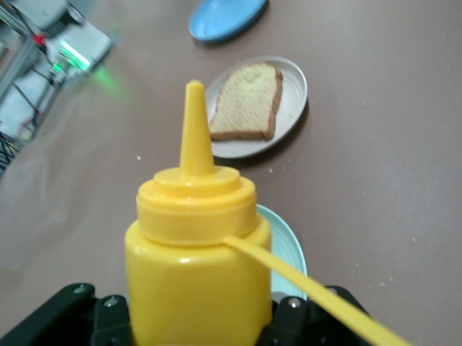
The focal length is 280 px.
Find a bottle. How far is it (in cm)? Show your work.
Location: (195, 245)
Opposite edges: (137, 214), (257, 213)
Span in pixels = sqrt((257 - 137)^2 + (214 - 213)^2) = 120 px
True span: about 3.9 cm
Depth = focal length * true span / span in pixels = 280 * 3.9 / 120 = 9.1 cm
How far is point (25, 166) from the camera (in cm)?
76.2
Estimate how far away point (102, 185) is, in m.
0.563
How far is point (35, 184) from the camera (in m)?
0.692
